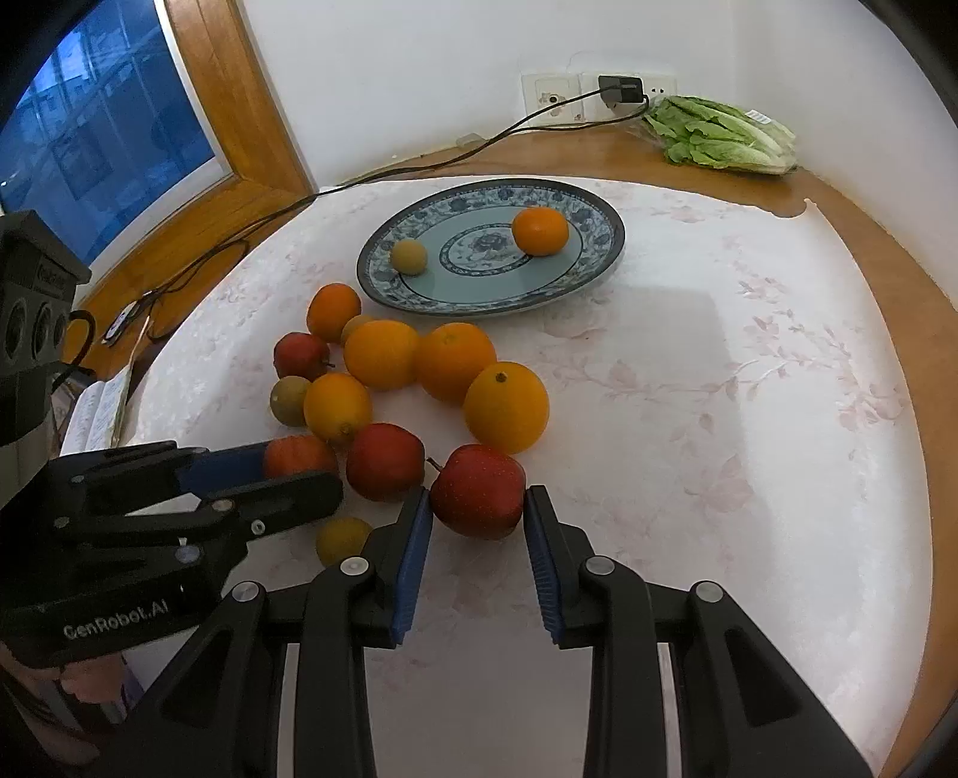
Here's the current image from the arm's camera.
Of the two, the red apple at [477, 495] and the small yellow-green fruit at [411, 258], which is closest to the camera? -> The red apple
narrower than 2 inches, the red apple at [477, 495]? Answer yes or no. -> Yes
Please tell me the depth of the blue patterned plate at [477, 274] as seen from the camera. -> 8.5 inches
